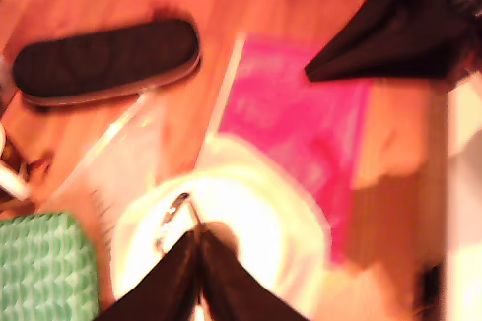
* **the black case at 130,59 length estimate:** 229 millimeters.
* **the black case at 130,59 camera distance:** 541 millimeters.
